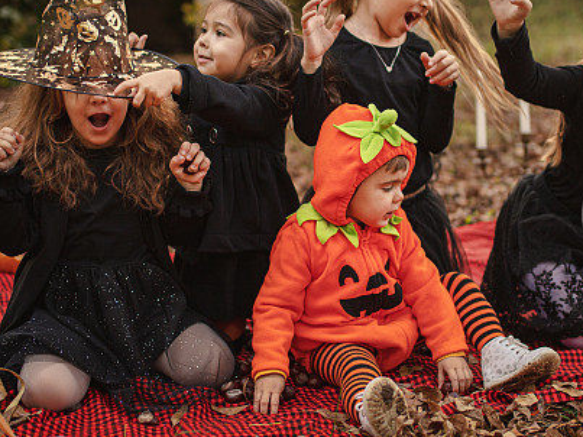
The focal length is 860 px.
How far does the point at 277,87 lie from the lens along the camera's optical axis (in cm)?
388

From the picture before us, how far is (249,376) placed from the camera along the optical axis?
381 centimetres

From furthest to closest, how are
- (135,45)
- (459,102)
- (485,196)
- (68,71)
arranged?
(459,102) → (485,196) → (135,45) → (68,71)

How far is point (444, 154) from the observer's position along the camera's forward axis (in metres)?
8.73

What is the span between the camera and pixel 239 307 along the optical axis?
13.2 ft

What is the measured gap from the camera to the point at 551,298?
13.3 feet

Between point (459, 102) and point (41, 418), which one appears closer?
point (41, 418)

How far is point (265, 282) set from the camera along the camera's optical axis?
142 inches

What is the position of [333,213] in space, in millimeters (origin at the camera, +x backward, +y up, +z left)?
(-3576, 21, -176)

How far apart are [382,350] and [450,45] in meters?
1.71

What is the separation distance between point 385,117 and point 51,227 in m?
1.43

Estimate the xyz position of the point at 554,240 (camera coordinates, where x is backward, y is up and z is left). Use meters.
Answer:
(-4.22, -0.11, -1.31)

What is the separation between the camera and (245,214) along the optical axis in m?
3.95

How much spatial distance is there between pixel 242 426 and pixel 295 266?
0.70 metres

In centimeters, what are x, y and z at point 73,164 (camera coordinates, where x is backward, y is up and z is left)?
(-352, 22, 89)

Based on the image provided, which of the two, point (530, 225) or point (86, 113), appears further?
point (530, 225)

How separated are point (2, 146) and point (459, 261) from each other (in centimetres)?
228

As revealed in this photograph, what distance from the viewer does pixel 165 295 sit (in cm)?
373

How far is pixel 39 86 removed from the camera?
3.44 metres

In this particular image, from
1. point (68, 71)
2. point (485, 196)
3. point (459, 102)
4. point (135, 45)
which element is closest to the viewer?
point (68, 71)

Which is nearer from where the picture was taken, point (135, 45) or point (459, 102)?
point (135, 45)

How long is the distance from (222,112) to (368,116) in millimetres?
610

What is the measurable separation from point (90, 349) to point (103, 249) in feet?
1.37
